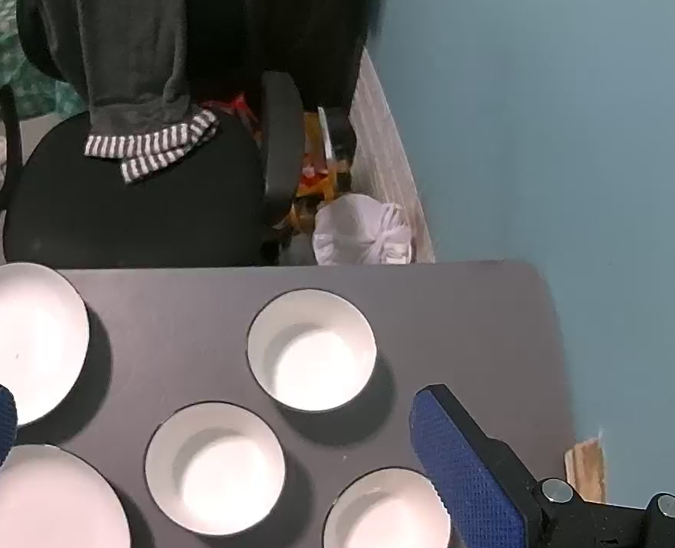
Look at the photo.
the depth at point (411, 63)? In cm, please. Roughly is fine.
86 cm, roughly.
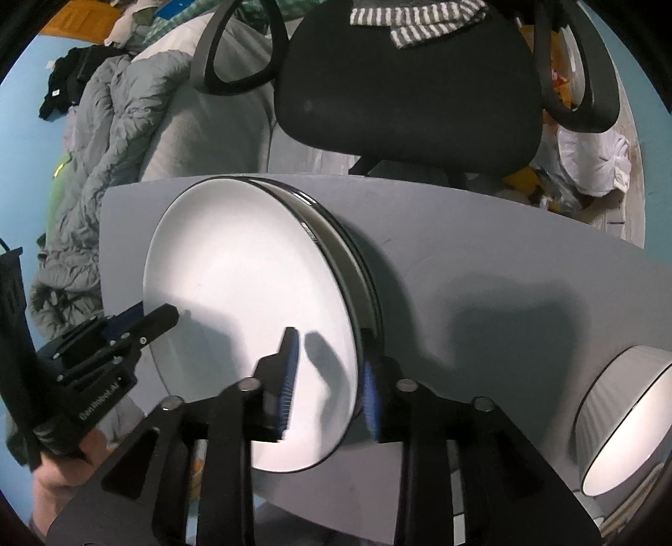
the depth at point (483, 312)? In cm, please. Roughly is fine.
12 cm, roughly.
